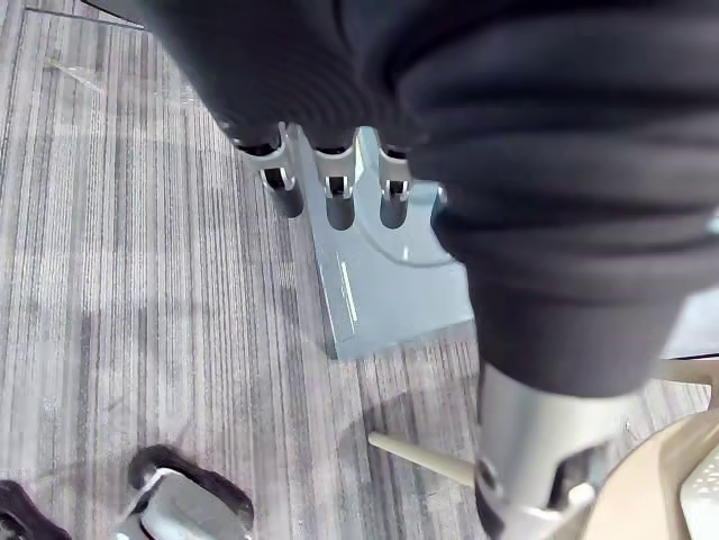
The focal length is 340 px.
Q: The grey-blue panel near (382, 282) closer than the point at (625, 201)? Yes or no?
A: no
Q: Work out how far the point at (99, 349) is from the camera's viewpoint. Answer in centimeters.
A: ~50.0 centimeters
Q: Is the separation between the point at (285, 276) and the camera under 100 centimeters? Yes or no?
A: yes
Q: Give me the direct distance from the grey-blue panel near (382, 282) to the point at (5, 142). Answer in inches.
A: ~24.7 inches
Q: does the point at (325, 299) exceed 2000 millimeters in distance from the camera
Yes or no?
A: no
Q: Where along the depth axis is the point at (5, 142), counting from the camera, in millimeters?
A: ~518 millimeters
